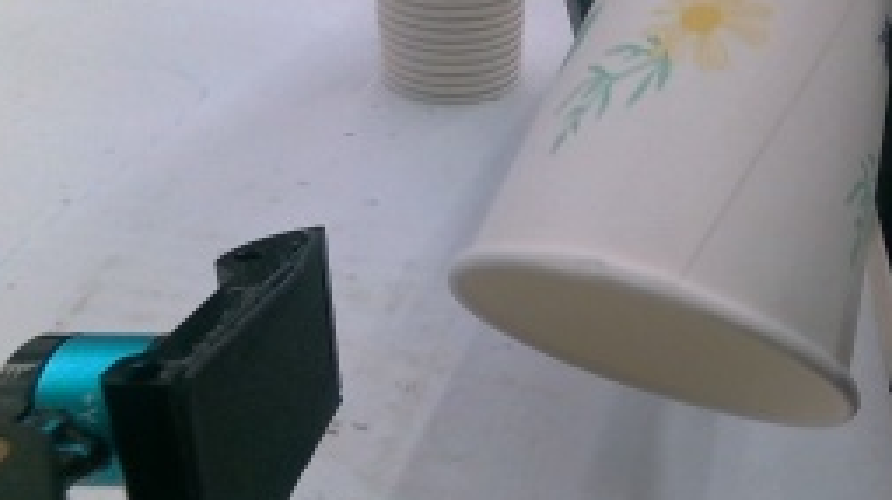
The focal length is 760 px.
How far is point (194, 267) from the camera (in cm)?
26.7
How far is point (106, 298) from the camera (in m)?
0.25
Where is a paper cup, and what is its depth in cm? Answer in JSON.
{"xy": [659, 260], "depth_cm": 9.6}
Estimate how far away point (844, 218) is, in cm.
10.9
